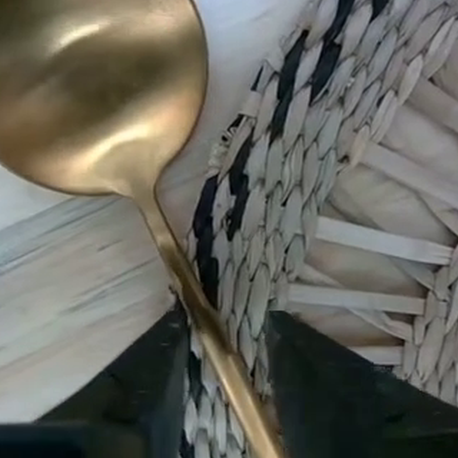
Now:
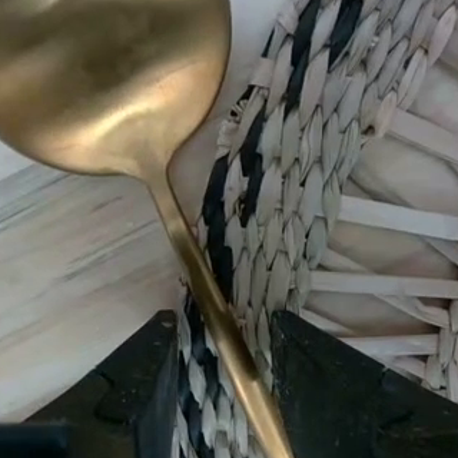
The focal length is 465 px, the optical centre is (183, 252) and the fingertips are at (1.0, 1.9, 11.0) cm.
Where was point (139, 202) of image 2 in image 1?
[136, 244]
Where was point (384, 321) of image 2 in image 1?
[354, 332]
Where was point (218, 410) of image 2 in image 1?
[199, 408]
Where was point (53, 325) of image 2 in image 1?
[60, 351]
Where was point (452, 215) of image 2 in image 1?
[418, 238]
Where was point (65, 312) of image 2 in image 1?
[70, 339]
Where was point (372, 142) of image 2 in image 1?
[347, 169]
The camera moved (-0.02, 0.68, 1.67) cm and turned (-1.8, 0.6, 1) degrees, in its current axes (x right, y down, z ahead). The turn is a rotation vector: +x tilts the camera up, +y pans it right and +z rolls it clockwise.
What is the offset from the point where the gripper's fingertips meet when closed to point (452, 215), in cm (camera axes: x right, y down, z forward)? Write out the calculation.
Same point in image 1: (418, 238)
Lens distortion: small
With the camera's turn undone = (418, 238) rotated by (1.8, -0.6, -1) degrees = (412, 219)
Shift in x = 412 - 452 = -40 px
Pixels from centre = 412 - 183 = 229 px
Depth = (focal length · move right - pixels from centre · move ahead) / shift = (465 · (-0.02) - 229 · 1.67) / (-40) = (-9.3 - 382.43) / (-40) = -391.73 / (-40) = 9.8 cm
Right of the camera = (x - centre x) · depth / focal length = (452 - 183) · 9.8 / 465 = 5.7 cm
Down from the camera = (y - centre y) · depth / focal length = (215 - 252) · 9.8 / 465 = -0.8 cm
From the fingertips = (right, down, depth) - fingertips = (5.7, -0.8, 9.8) - (1.0, 1.9, 11.0) = (4.7, -2.7, -1.2) cm
Between the fingers? no
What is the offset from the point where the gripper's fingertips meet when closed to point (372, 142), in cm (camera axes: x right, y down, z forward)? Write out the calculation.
Same point in image 1: (347, 169)
Lens distortion: small
With the camera's turn undone = (347, 169) rotated by (1.8, -0.6, -1) degrees = (341, 151)
Shift in x = 341 - 372 = -31 px
Pixels from centre = 341 - 183 = 158 px
Depth = (focal length · move right - pixels from centre · move ahead) / shift = (465 · (-0.02) - 158 · 1.67) / (-31) = (-9.3 - 263.86) / (-31) = -273.16 / (-31) = 8.8 cm
Right of the camera = (x - centre x) · depth / focal length = (372 - 183) · 8.8 / 465 = 3.6 cm
Down from the camera = (y - centre y) · depth / focal length = (142 - 252) · 8.8 / 465 = -2.1 cm
From the fingertips = (right, down, depth) - fingertips = (3.6, -2.1, 8.8) - (1.0, 1.9, 11.0) = (2.6, -4.0, -2.2) cm
Between the fingers? no
